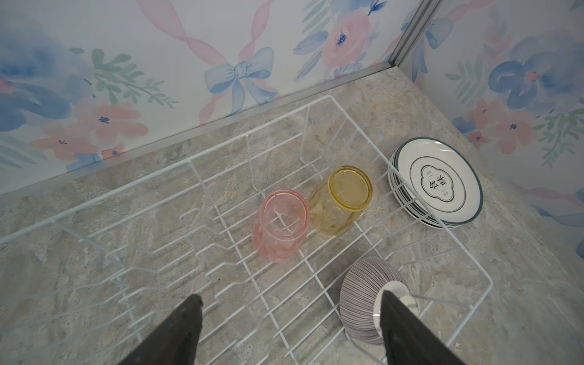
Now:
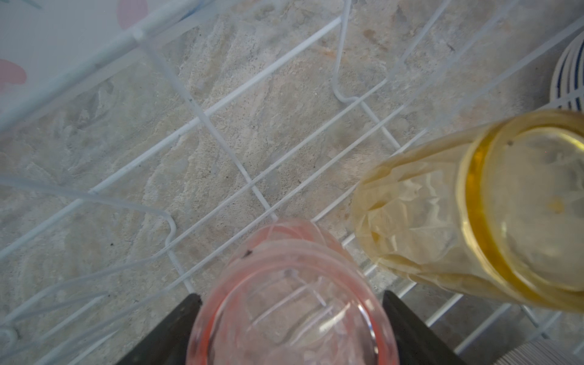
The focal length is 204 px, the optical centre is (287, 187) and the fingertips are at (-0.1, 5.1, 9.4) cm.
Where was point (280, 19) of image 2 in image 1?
[276, 125]
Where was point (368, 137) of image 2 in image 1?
[313, 178]
